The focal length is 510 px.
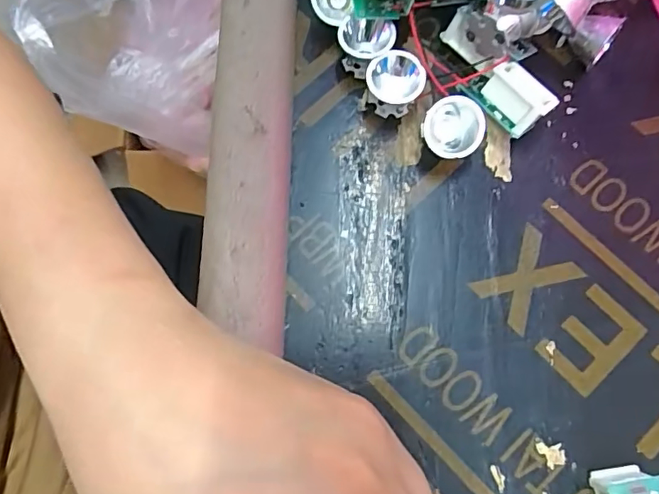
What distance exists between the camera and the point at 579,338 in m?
0.19

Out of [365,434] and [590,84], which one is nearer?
[365,434]

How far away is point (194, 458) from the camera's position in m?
0.13

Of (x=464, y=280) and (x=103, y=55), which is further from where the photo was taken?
(x=103, y=55)

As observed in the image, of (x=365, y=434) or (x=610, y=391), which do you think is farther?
(x=610, y=391)

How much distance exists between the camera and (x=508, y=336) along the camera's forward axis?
0.20 metres

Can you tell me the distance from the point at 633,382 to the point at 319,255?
12.7 cm

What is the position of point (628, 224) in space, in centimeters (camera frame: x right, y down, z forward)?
(11.9, -0.9, 20.3)

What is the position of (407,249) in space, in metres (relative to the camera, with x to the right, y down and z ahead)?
(0.031, 0.001, 0.203)

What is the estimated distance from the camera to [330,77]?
0.22m

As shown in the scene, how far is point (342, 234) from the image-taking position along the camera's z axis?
0.670 feet

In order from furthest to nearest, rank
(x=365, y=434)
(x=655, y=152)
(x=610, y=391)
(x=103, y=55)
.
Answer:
1. (x=103, y=55)
2. (x=655, y=152)
3. (x=610, y=391)
4. (x=365, y=434)

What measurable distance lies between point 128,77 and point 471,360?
51.6 cm

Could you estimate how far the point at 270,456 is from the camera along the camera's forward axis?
0.13 m

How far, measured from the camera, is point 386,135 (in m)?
0.21

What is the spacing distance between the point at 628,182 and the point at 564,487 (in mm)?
121

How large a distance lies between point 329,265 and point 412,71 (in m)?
0.08

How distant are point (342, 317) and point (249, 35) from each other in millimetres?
125

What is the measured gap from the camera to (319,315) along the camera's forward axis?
19.8 cm

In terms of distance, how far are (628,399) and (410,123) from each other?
13.6cm

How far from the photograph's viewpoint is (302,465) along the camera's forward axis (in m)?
0.12

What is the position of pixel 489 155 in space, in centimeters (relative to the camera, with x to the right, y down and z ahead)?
(6.6, -3.8, 21.1)

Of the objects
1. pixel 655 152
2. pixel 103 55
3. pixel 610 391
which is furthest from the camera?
pixel 103 55
